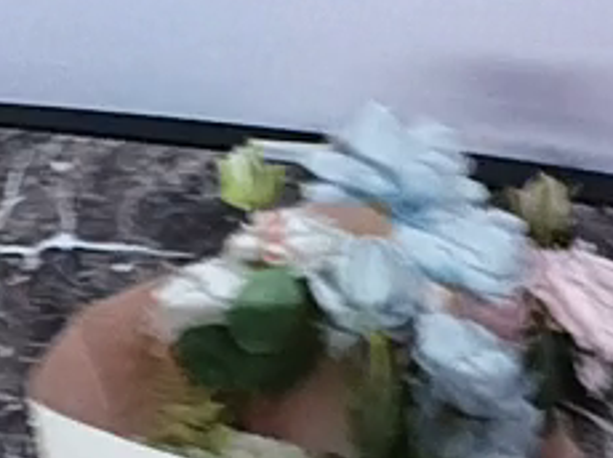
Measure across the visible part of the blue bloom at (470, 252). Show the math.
True size ~ 5.6 cm
Edges: (406, 252), (529, 252)
Size in pixels = 529 - 406 = 123 px
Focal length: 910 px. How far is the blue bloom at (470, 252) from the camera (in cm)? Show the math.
Distance from the camera = focal length * true size / size in pixels = 910 * 5.6 / 123 = 41.4 cm
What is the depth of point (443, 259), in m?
0.405
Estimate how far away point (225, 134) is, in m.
0.607
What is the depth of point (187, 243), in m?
0.563
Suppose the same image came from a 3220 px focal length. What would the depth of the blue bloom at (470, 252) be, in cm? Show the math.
Distance from the camera = focal length * true size / size in pixels = 3220 * 5.6 / 123 = 146.6 cm
